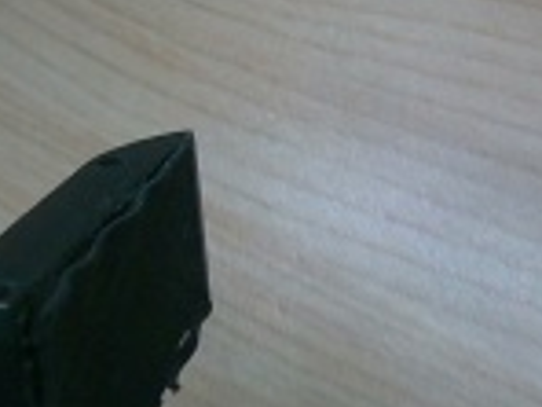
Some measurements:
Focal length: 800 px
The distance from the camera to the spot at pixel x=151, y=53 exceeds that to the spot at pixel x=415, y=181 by 0.028 m.
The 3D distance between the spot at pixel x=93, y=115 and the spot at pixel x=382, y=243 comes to 0.062 m.
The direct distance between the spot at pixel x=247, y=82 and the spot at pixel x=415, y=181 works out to 0.038 m.
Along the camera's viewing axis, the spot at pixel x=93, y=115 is 0.159 m out.
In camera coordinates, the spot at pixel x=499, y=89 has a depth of 0.132 m.
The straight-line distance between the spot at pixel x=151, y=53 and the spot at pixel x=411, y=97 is 0.053 m.
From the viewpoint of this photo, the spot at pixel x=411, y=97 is 0.138 m away.
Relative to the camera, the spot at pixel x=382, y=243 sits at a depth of 0.130 m.
